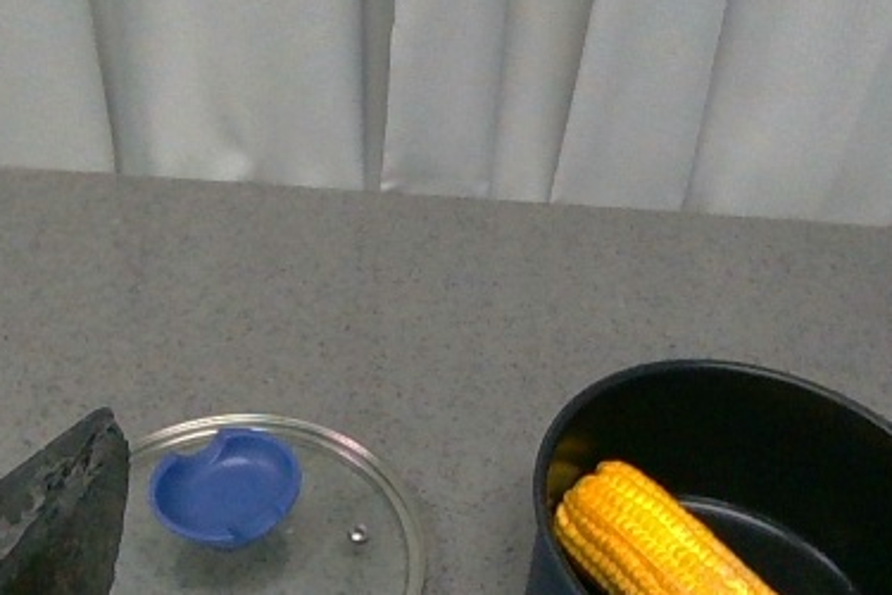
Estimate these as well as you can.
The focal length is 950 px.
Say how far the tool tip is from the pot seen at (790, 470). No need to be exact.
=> 37 centimeters away.
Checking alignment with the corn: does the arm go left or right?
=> It's right for the corn.
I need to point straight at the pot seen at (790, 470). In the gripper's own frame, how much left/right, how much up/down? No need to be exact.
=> Shift 15 centimeters right and 22 centimeters down.
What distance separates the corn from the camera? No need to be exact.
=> Maybe 36 centimeters.
